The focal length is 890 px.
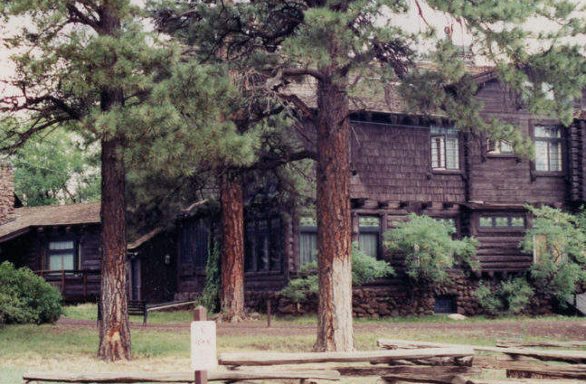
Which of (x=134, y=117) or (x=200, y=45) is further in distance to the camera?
(x=200, y=45)

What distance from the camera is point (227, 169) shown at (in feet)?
60.4

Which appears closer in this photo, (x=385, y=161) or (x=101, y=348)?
(x=101, y=348)

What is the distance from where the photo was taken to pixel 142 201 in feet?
76.8

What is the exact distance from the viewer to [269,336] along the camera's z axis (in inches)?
831

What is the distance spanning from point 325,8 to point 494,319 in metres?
17.2

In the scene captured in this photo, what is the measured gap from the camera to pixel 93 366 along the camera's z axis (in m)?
15.3

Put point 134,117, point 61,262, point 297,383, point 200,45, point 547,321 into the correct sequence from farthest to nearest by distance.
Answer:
point 61,262 > point 547,321 > point 200,45 > point 134,117 > point 297,383

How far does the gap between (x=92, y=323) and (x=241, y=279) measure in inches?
184

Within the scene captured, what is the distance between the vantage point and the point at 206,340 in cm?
835

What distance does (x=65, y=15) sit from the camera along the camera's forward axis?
1519cm

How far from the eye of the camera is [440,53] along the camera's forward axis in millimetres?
15883

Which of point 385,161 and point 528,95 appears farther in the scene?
point 385,161

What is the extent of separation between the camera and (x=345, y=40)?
1536 centimetres

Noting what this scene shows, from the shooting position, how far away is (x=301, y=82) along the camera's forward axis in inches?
734

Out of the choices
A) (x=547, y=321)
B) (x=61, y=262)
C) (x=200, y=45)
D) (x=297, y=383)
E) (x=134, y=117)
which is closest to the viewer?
(x=297, y=383)

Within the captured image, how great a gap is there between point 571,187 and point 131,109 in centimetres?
2120

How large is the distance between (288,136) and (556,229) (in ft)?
36.1

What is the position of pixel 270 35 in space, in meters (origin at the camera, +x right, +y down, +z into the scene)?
(-0.45, -3.17, 18.18)

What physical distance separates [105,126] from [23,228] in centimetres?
2363

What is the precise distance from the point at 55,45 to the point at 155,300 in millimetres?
22376

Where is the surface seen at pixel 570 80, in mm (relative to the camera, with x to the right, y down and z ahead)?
(5080, -2039, 16282)

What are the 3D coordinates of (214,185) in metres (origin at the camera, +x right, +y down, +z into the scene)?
(-2.35, -0.19, 26.88)
